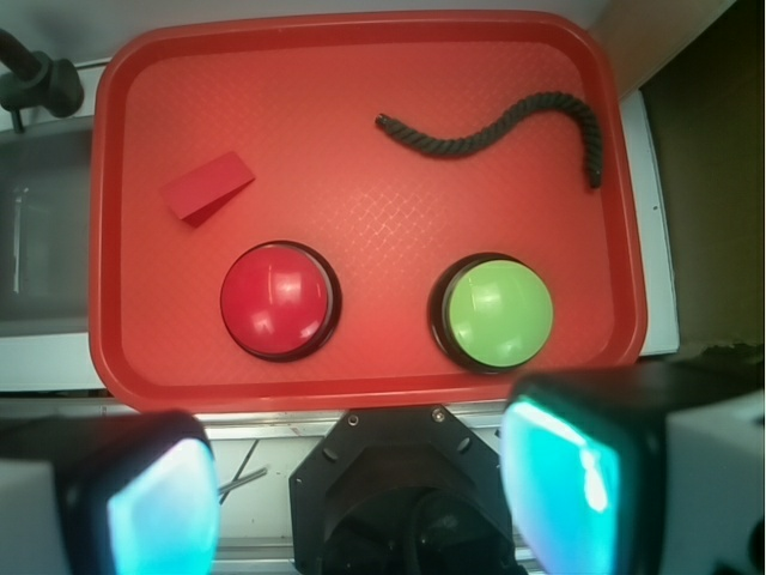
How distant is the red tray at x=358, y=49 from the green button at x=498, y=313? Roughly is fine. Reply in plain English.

Straight line: 24 cm.

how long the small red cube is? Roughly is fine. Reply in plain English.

I make the small red cube about 7 cm.

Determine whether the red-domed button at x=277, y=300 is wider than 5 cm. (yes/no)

Yes

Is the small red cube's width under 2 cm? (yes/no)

No

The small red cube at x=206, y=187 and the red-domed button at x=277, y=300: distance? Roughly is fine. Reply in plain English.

I get 10 cm.

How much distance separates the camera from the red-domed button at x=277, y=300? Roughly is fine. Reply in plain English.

Around 26 cm.

